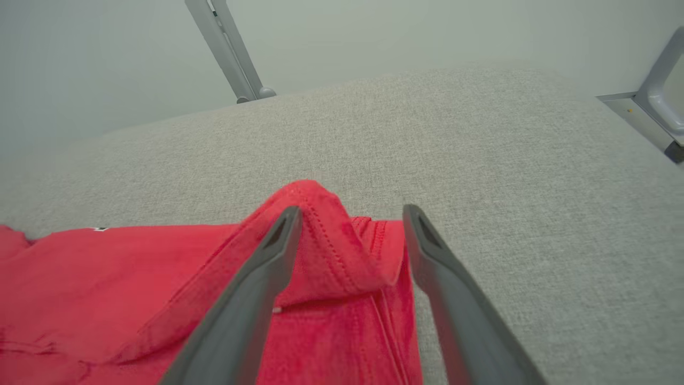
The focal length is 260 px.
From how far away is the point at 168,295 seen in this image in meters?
0.163

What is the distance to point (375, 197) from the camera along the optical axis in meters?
0.193

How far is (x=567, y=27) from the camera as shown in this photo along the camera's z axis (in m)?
0.532

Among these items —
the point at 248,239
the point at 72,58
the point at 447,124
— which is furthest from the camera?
the point at 72,58

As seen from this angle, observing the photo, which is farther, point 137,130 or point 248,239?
point 137,130

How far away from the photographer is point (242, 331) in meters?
0.061

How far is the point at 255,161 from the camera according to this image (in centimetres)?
24.3

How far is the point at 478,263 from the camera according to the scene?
151 millimetres

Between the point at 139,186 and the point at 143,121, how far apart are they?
579 mm

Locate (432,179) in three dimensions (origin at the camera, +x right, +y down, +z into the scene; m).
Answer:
(0.067, -0.010, 0.196)

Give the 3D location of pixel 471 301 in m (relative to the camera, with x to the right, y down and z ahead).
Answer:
(0.032, 0.027, 0.064)

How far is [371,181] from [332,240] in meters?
0.097

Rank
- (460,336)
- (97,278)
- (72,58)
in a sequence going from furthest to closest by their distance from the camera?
(72,58) > (97,278) > (460,336)

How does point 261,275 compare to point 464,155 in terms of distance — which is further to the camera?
point 464,155

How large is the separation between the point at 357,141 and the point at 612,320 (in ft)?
0.653

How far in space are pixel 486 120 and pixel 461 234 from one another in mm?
125

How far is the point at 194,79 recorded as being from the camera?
609 millimetres

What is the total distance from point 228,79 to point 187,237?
1.791 ft

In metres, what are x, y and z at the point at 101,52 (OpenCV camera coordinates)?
(-0.531, -0.311, 0.554)

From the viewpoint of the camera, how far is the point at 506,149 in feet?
0.672

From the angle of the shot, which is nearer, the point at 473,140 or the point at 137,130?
the point at 473,140

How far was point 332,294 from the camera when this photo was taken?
0.417 ft

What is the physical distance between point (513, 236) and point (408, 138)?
0.371 feet
